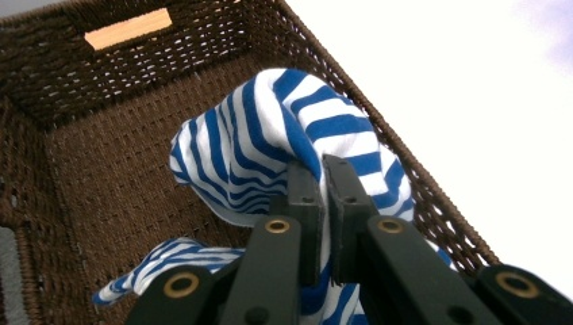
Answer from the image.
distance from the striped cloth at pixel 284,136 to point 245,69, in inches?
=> 11.2 inches.
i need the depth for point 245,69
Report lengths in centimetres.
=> 36.2 centimetres.
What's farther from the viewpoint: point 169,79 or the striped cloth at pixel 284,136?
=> Point 169,79.
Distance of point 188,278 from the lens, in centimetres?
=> 6.0 centimetres.
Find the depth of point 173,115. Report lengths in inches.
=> 13.0 inches.
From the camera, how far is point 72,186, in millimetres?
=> 292 millimetres.
